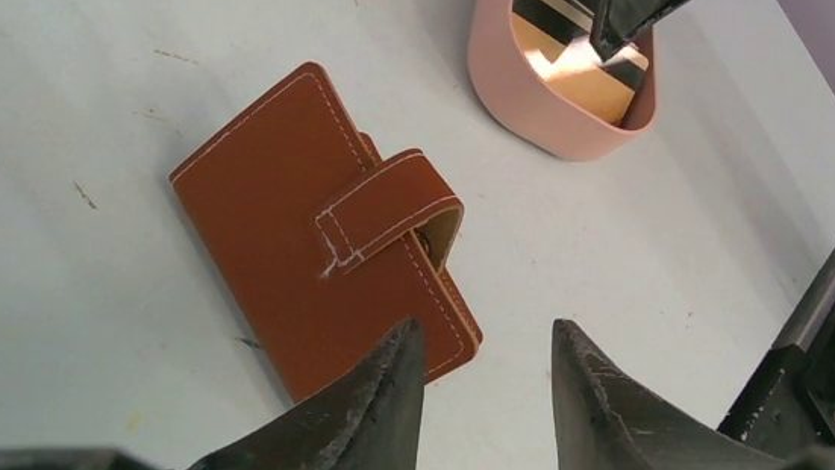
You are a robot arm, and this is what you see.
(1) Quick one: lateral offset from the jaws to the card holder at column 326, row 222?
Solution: Left by 2.0 inches.
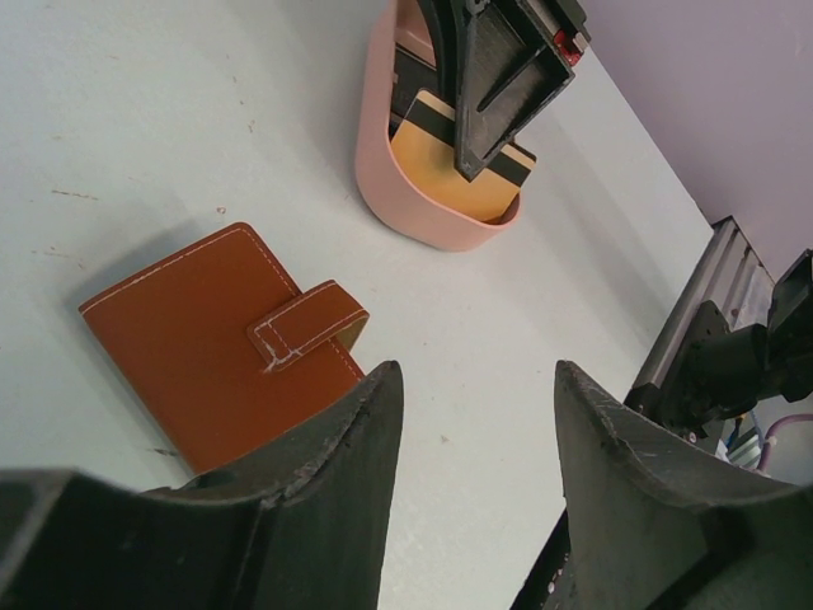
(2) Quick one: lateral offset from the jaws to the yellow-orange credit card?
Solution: Left by 1.3 inches.
